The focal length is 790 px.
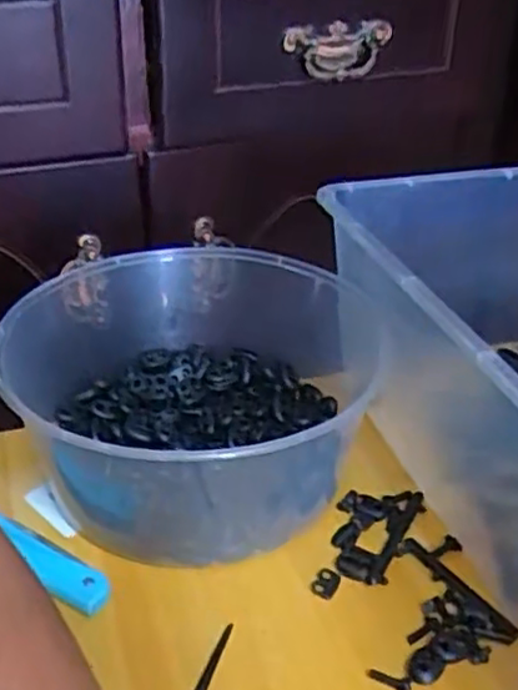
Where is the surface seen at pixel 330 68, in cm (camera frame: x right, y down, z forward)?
(5.6, -21.8, 61.8)

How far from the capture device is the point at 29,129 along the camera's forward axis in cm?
57.1

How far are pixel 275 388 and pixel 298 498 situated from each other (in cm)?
10.4

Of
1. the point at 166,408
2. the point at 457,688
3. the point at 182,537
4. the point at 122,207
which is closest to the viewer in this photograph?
the point at 457,688

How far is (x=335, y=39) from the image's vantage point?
614mm

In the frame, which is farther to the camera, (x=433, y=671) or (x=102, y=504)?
(x=102, y=504)

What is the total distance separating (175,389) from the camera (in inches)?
21.02

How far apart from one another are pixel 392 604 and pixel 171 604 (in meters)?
0.115

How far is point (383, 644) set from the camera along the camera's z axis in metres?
0.395

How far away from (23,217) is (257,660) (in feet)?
1.260

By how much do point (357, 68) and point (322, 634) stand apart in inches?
16.67

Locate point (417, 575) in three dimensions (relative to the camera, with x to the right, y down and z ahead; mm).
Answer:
(85, 124, 432)

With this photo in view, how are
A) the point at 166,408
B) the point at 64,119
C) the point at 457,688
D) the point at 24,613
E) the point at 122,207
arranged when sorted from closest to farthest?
the point at 24,613 → the point at 457,688 → the point at 166,408 → the point at 64,119 → the point at 122,207

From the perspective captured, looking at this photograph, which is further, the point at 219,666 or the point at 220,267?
the point at 220,267

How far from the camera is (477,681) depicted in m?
0.381

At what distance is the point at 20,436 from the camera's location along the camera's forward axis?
51.9 cm

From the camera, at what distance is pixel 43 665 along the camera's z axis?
0.247 m

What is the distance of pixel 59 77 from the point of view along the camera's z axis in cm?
56.8

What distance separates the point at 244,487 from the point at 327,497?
0.053 m

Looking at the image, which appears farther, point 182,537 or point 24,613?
point 182,537

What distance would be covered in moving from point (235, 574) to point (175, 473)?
68 mm

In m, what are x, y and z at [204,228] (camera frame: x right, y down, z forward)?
(-0.047, -0.099, 0.664)

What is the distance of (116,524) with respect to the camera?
0.440m
